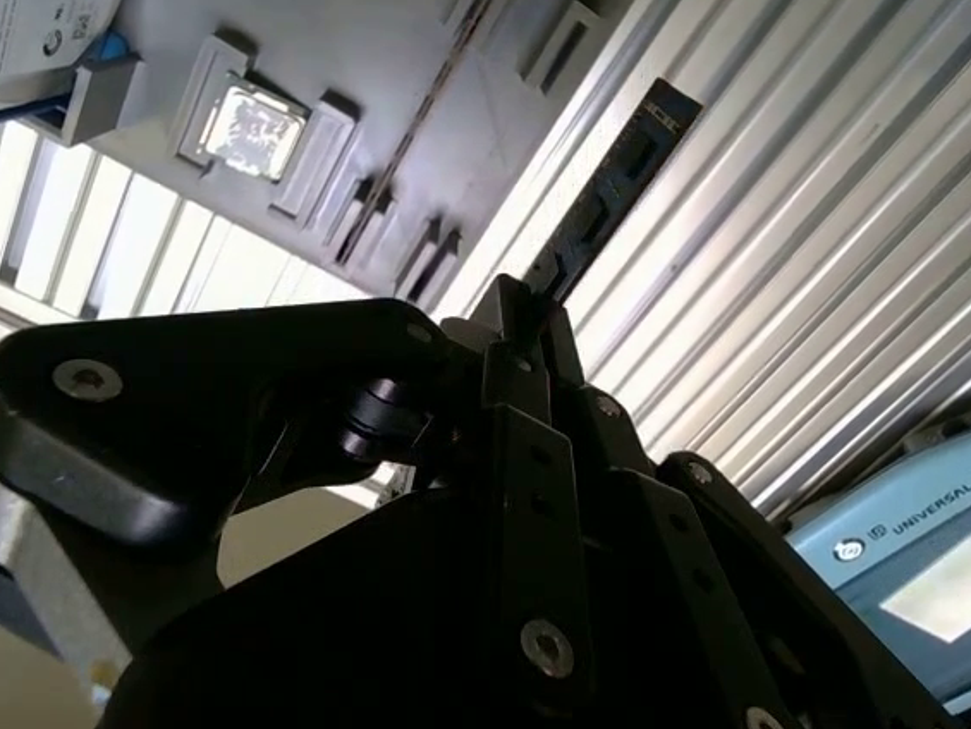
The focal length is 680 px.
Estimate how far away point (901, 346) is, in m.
0.351
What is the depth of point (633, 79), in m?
0.285
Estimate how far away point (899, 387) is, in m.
0.364
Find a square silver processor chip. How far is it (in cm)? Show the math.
Position in the image: (255, 129)
Opposite edges: (235, 169), (270, 95)
Size in pixels = sqrt((270 - 235)^2 + (169 - 95)^2) = 82 px
Real size: about 3.5 cm
Distance from the camera = focal length * real size / size in pixels = 680 * 3.5 / 82 = 29.0 cm
